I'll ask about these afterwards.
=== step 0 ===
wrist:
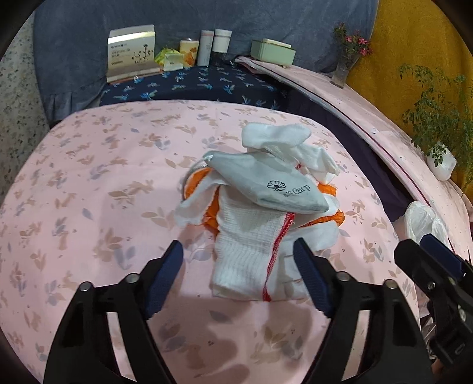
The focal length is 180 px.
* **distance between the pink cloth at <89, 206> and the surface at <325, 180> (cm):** 25
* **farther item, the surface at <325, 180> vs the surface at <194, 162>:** surface at <194, 162>
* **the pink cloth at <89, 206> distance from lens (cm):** 15
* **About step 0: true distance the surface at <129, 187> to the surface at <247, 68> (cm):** 87
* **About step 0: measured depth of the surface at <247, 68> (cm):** 77
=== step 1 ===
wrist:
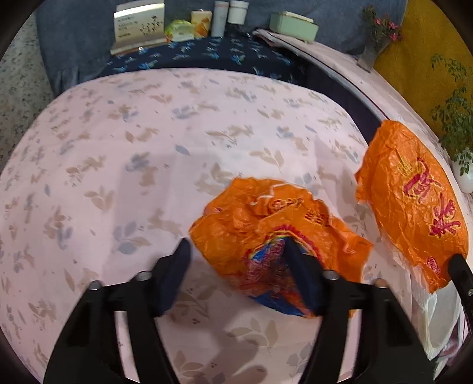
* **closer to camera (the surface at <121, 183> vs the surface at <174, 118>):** surface at <121, 183>
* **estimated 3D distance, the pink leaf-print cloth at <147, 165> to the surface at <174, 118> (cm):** 7
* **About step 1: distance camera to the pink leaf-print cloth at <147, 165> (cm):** 15
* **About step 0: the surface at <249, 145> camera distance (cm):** 16
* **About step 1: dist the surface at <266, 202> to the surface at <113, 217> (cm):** 12
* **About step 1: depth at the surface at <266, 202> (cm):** 11
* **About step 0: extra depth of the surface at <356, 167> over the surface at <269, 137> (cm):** 15
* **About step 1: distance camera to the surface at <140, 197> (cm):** 14
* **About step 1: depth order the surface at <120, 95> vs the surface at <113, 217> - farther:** surface at <120, 95>
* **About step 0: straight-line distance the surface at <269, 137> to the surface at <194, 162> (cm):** 11
